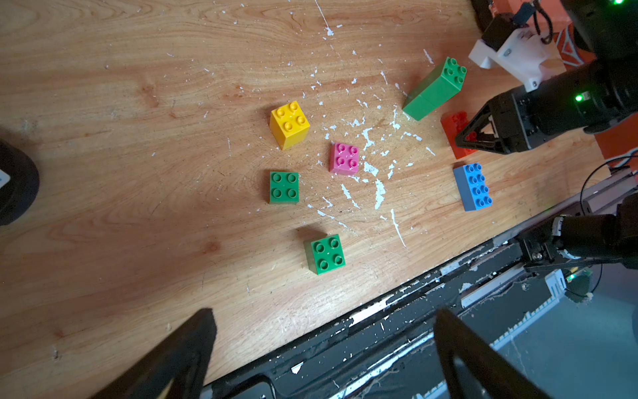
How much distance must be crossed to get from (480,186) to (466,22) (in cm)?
30.0

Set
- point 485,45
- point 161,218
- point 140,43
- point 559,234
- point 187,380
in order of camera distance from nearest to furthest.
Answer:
point 187,380 → point 161,218 → point 140,43 → point 485,45 → point 559,234

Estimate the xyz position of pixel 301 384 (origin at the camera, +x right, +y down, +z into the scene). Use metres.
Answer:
(-0.022, 0.187, 0.233)

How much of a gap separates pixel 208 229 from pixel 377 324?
8.63 inches

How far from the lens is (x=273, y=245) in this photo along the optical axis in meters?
0.248

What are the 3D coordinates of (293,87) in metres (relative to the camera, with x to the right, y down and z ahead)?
(-0.038, -0.129, 0.290)

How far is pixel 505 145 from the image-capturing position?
277mm

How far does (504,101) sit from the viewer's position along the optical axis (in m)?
0.270

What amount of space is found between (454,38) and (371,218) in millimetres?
350

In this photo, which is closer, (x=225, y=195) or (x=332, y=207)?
(x=225, y=195)

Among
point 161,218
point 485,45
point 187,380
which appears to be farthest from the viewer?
point 485,45

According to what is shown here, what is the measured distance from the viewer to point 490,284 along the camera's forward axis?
0.326 meters

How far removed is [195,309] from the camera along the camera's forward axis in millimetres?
217

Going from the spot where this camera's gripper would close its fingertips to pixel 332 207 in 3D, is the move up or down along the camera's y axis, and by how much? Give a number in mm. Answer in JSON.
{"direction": "up", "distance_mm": 34}

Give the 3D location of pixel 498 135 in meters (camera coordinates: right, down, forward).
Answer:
(0.222, -0.068, 0.282)

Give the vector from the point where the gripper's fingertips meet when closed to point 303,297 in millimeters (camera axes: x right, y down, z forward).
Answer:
(-21, 58, 152)

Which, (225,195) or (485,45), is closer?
(225,195)

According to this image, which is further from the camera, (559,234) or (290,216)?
(559,234)

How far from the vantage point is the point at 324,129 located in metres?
0.292

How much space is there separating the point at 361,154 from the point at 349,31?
0.178 metres

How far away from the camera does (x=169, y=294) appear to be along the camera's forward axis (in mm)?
214

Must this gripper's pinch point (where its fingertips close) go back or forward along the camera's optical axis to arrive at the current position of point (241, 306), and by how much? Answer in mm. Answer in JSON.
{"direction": "forward", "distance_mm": 134}

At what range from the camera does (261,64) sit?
11.15 inches

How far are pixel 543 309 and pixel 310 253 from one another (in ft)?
1.261

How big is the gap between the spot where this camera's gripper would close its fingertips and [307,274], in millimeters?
163

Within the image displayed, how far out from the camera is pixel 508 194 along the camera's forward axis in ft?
1.198

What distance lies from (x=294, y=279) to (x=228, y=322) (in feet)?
0.246
